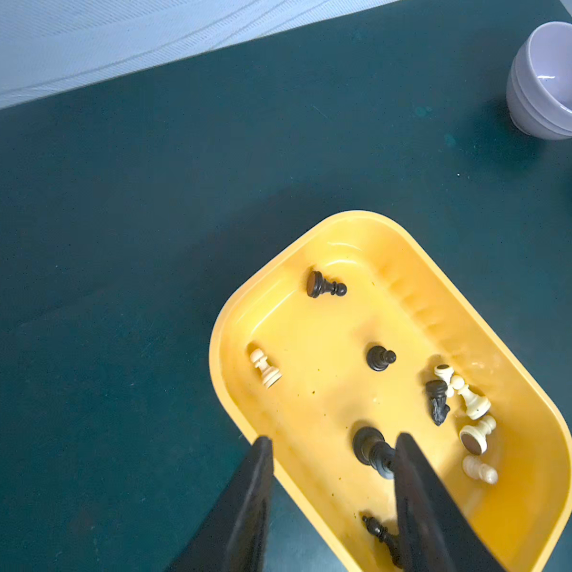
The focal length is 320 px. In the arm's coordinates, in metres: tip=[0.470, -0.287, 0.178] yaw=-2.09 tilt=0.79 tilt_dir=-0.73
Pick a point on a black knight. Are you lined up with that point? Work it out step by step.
Black knight: at (437, 401)
Where the gripper would land, going straight down: (292, 415)
Offset right in the image: about 0.116 m
Offset up in the image: about 0.007 m
Image right, in the arm's axes = (cos(yaw), sin(yaw)) = (cos(-2.09), sin(-2.09)) = (-0.496, -0.868)
Image up, in the arm's axes = (-sin(yaw), cos(yaw)) = (0.868, -0.496)
Move = offset right * image right + offset up * image up = 0.116 * (-0.496, -0.868) + 0.007 * (0.868, -0.496) = (-0.051, -0.104) m
New position = tip + move = (0.470, -0.287) + (-0.051, -0.104) = (0.419, -0.391) m
Distance to move = sqrt((-0.051)^2 + (-0.104)^2) = 0.116 m
Lined up (within 0.02 m)? 0.116 >= 0.02, so no
